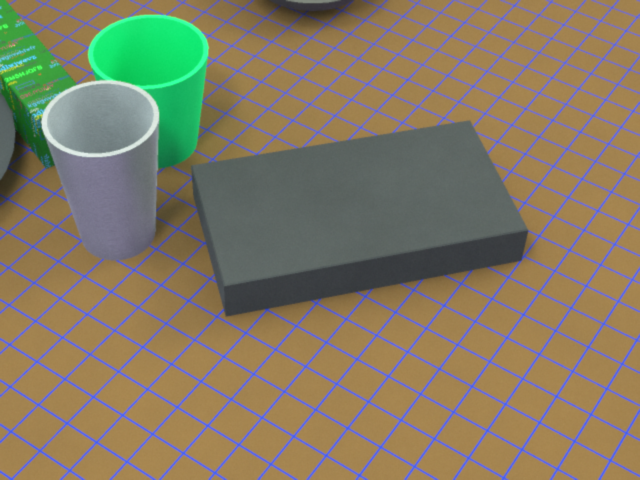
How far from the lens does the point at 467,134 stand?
0.78 meters

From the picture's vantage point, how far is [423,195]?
73.8 cm

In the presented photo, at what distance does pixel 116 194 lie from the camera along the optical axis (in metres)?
0.68

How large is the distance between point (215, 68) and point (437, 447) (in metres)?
0.36

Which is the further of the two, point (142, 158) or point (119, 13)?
point (119, 13)

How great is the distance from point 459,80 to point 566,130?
3.60 inches

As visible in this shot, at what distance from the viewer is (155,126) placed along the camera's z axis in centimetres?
67.3

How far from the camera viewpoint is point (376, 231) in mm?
716

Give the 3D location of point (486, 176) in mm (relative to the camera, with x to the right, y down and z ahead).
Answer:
(109, -42, 752)

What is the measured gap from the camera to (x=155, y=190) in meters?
0.72

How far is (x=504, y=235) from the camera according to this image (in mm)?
718

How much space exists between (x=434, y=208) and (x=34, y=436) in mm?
281

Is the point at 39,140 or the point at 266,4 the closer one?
the point at 39,140

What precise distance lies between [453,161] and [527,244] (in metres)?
0.07

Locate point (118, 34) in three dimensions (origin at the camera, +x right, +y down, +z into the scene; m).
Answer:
(-0.136, -0.139, 0.775)

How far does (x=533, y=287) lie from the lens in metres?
0.73
